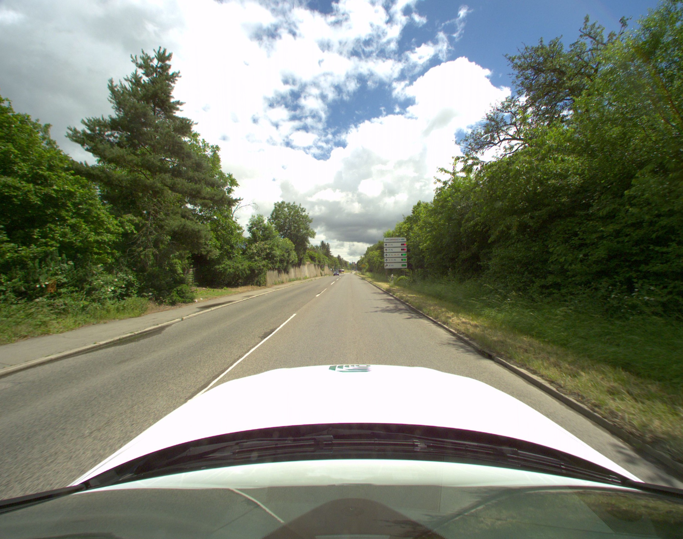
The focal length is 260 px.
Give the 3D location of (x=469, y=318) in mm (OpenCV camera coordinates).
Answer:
(3475, 1408, 7226)

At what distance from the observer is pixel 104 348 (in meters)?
6.04

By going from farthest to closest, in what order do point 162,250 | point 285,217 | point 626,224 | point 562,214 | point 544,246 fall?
1. point 285,217
2. point 162,250
3. point 544,246
4. point 562,214
5. point 626,224

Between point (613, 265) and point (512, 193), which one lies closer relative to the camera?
point (613, 265)

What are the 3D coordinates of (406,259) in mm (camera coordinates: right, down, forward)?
(6622, -890, 28020)

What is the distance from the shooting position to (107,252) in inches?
422

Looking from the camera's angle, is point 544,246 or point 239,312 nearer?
point 544,246

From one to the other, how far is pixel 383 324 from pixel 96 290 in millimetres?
9675

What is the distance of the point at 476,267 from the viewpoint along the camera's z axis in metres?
16.6

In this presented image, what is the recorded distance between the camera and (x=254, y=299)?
1563 centimetres

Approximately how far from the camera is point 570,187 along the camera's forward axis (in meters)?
7.04

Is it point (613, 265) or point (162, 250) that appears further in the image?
point (162, 250)

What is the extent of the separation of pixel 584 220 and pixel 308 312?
8779 millimetres

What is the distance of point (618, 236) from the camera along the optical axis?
6.11 metres

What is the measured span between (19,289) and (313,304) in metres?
8.88

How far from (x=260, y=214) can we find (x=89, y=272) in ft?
61.9

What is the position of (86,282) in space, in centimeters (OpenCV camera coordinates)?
(-860, 47, 845)

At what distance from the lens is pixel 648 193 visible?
4965 mm

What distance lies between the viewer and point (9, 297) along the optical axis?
712 centimetres

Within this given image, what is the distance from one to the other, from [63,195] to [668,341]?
15.7 m

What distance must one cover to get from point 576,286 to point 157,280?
52.5ft

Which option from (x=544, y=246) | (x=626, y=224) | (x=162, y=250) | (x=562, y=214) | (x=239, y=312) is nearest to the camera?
(x=626, y=224)

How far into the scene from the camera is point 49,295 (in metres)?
7.65
